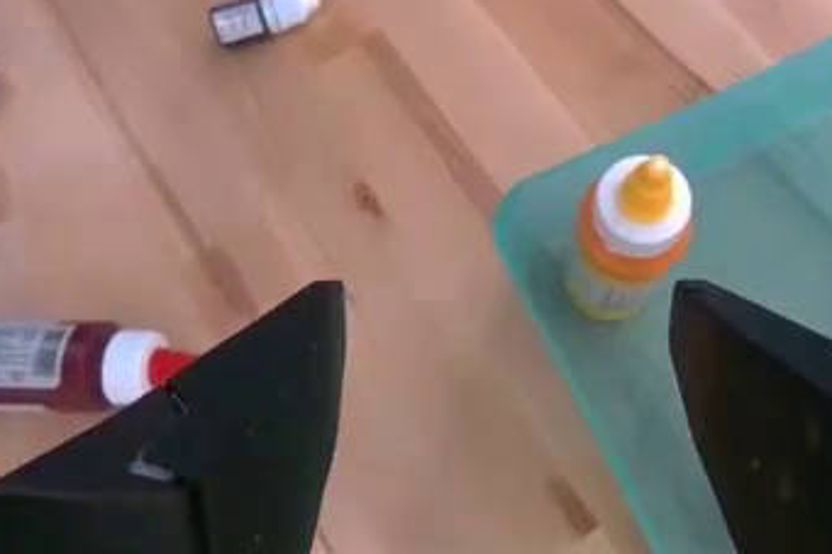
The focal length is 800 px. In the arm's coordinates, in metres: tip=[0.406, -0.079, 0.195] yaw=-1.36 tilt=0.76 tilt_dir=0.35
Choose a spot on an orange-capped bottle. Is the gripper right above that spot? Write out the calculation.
Orange-capped bottle: pixel (635, 208)
Going straight down, the gripper lands at: (552, 446)
Error right in the picture ~ 0.027 m
Error up in the picture ~ 0.057 m
Picture right, in the arm's axes = (cos(yaw), sin(yaw)) = (cos(-1.36), sin(-1.36)) = (0.209, -0.978)
Picture up, in the arm's axes = (-sin(yaw), cos(yaw)) = (0.978, 0.209)
Move = error right * picture right + error up * picture up = 0.027 * (0.209, -0.978) + 0.057 * (0.978, 0.209) = (0.061, -0.014) m
New position = tip + move = (0.406, -0.079) + (0.061, -0.014) = (0.467, -0.093) m
Distance to move = sqrt(0.061**2 + (-0.014)**2) = 0.063 m
Lined up (within 0.02 m)? 0.063 >= 0.02, so no
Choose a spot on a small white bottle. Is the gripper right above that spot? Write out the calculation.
Small white bottle: pixel (267, 13)
Going straight down, the gripper lands at: (552, 446)
Error right in the picture ~ -0.118 m
Error up in the picture ~ 0.186 m
Picture right, in the arm's axes = (cos(yaw), sin(yaw)) = (cos(-1.36), sin(-1.36)) = (0.209, -0.978)
Picture up, in the arm's axes = (-sin(yaw), cos(yaw)) = (0.978, 0.209)
Move = error right * picture right + error up * picture up = -0.118 * (0.209, -0.978) + 0.186 * (0.978, 0.209) = (0.157, 0.154) m
New position = tip + move = (0.406, -0.079) + (0.157, 0.154) = (0.563, 0.075) m
Distance to move = sqrt(0.157**2 + 0.154**2) = 0.220 m
Lined up (within 0.02 m)? 0.220 >= 0.02, so no
